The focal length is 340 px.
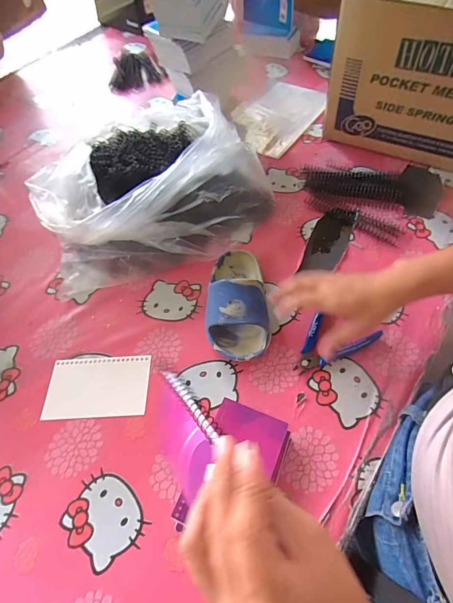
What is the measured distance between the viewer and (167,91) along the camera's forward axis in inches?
34.41

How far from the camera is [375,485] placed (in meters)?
0.35

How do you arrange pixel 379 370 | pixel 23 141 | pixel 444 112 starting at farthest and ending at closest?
1. pixel 23 141
2. pixel 444 112
3. pixel 379 370

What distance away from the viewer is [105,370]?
18.26 inches

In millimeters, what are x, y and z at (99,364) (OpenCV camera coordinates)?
(-170, 85, 469)

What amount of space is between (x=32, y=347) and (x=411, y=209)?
2.056 ft

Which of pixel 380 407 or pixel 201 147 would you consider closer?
pixel 380 407

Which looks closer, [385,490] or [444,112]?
[385,490]

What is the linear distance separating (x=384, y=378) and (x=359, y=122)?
0.47 metres

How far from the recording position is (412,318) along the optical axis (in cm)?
45.9

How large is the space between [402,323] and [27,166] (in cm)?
77.8

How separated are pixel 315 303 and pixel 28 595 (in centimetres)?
41.6

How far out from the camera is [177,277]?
536 mm

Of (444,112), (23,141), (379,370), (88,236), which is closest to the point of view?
(379,370)

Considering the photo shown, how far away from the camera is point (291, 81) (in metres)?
0.83

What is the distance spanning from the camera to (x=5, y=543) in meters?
0.37

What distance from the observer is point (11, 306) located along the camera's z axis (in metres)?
0.54

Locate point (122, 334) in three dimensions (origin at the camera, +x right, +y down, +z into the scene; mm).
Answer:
(-146, 47, 492)

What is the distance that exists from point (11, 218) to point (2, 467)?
44.1 cm

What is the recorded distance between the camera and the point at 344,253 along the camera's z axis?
525 millimetres

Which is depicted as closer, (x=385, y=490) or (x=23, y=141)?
(x=385, y=490)

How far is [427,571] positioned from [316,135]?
71.0cm

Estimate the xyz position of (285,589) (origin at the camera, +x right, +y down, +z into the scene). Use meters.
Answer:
(0.028, 0.134, 0.158)
